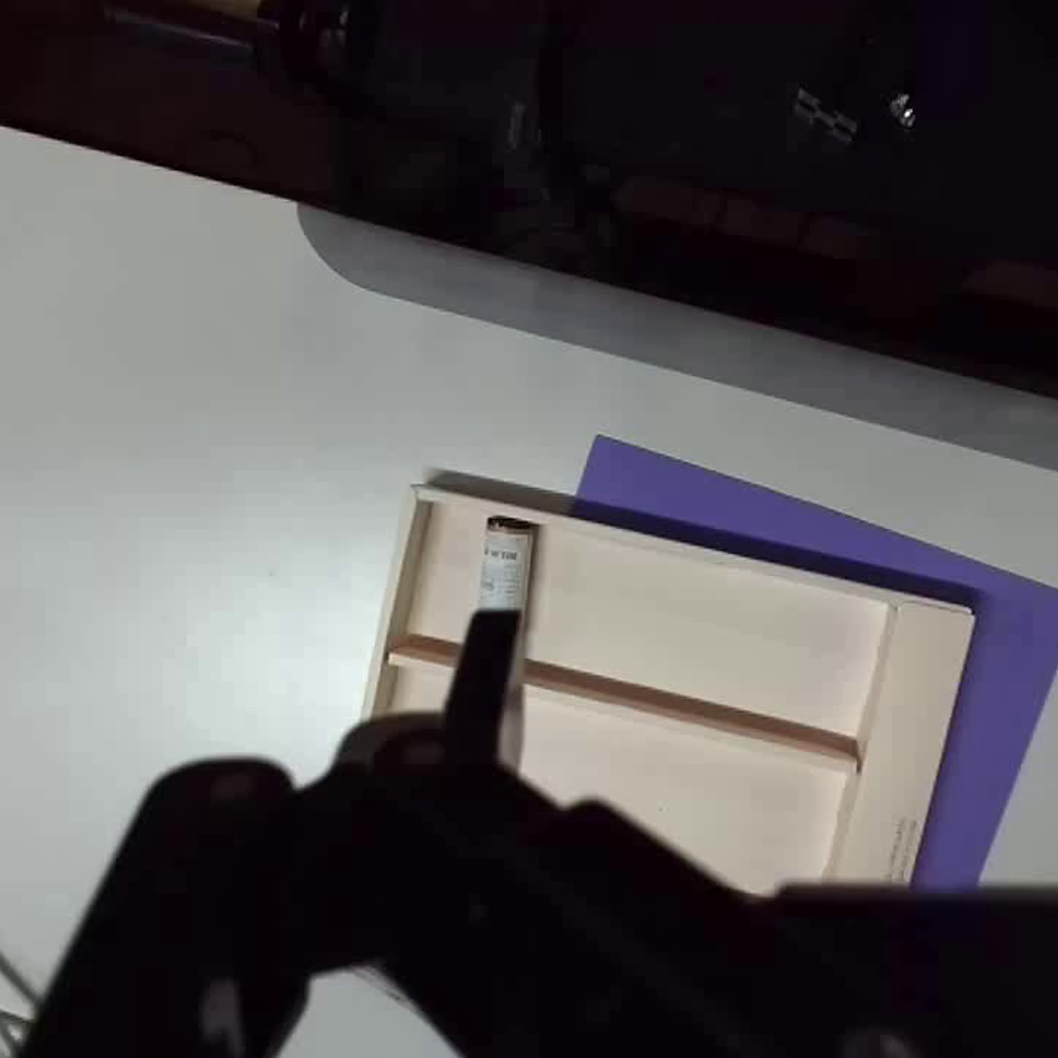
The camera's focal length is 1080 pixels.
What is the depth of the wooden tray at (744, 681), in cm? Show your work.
Physical span ≈ 29.0 cm
Opposite edges: (381, 630), (936, 768)
Span in the image = √((936 - 381)² + (768 - 630)²) = 572 px
Depth = focal length · physical span / span in the image = 1080 · 29.0 / 572 = 54.8 cm
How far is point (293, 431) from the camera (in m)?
0.562
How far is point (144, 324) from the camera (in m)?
0.565
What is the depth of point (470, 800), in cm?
10.7
